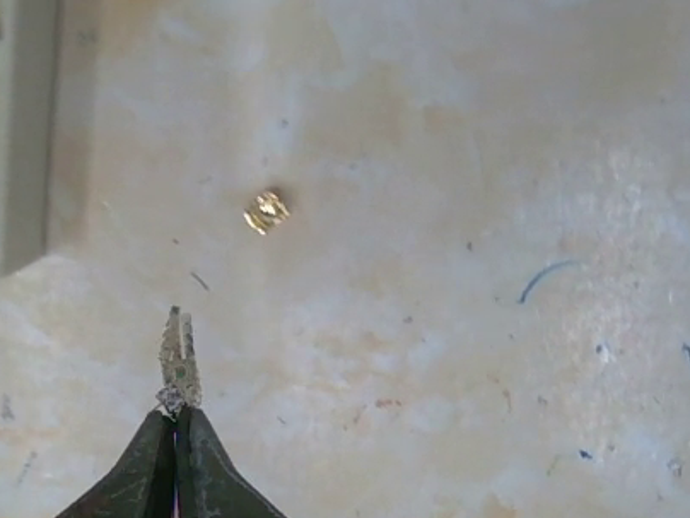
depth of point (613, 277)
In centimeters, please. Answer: 23.2 centimeters
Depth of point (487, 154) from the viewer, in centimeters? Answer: 22.6 centimeters
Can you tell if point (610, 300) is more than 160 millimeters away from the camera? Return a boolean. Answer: True
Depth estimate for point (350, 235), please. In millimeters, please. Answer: 233 millimeters
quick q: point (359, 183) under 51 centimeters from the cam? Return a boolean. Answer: True
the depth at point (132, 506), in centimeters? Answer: 8.8 centimeters
